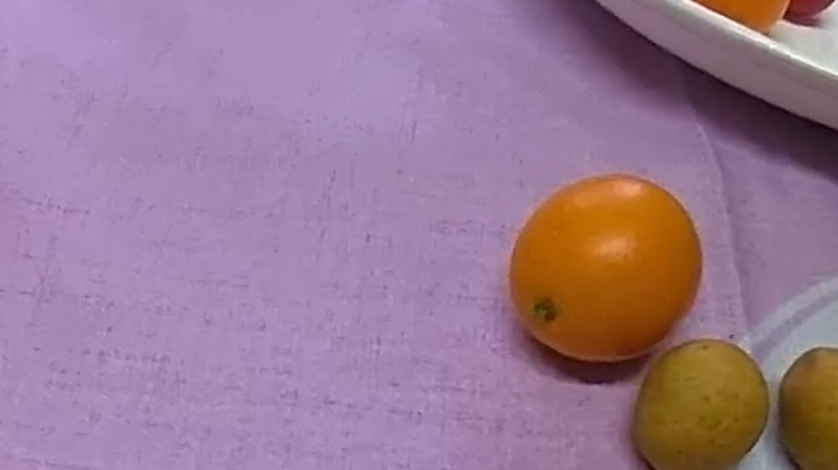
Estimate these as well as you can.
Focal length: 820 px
[request] Pushing the yellow-green fruit @ (700, 414) leftward: does that bring it nearer the image centre?
A. yes
B. no
[reply] A.
[request] Would the horizontal pixel coordinate of the centre be larger than that of the yellow-green fruit @ (700, 414)?
A. no
B. yes
[reply] A.
